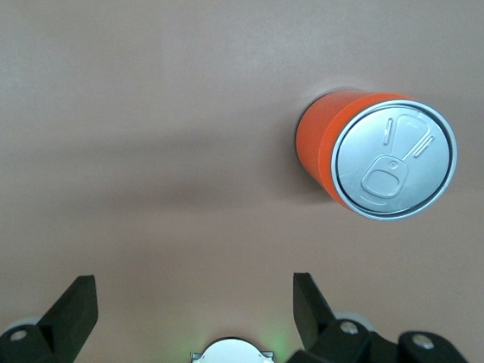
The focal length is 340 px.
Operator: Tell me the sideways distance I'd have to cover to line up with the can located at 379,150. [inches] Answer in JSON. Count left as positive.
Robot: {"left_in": -9.0}
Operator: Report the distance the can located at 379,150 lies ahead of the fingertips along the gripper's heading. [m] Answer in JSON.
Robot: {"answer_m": 0.282}
